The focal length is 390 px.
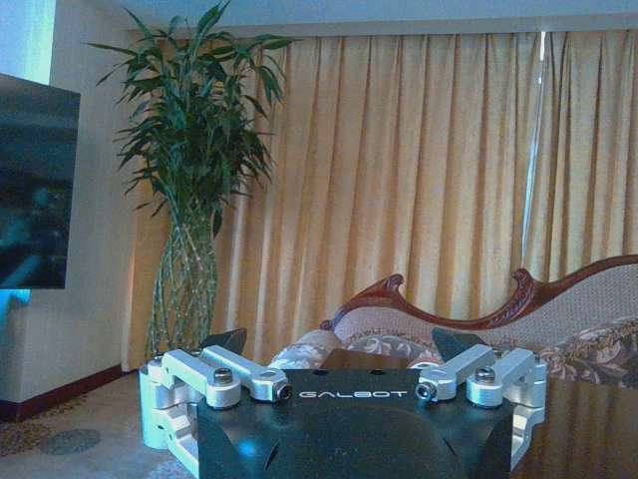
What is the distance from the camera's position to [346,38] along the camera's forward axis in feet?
8.141

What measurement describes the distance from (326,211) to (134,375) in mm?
1708

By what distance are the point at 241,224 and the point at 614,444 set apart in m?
2.319

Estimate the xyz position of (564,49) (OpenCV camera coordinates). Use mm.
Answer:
(1412, -1129, 2257)

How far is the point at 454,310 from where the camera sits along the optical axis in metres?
2.333

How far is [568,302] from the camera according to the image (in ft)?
5.581

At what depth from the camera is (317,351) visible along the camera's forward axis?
148.5cm

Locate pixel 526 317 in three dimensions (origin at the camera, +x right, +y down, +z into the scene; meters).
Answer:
(0.921, 0.330, 1.747)

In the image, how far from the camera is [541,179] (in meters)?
2.231

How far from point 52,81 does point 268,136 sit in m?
1.186

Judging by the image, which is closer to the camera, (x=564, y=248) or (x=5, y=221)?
(x=5, y=221)

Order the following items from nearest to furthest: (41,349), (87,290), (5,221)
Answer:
(5,221) → (41,349) → (87,290)

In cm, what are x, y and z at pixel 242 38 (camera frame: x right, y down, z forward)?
(-51.1, -134.2, 254.6)

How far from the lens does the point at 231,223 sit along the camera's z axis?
2577 mm

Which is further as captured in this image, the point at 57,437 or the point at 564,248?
the point at 564,248

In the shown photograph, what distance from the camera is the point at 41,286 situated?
1.800m

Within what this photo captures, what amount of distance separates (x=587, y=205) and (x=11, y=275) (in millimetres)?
2956

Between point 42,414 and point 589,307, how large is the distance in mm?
2706

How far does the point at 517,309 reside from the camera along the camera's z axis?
1771 mm

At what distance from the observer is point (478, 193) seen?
7.556 ft

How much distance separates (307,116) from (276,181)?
45.9cm

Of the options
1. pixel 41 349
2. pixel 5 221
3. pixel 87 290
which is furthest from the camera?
pixel 87 290

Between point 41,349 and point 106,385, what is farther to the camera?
point 106,385
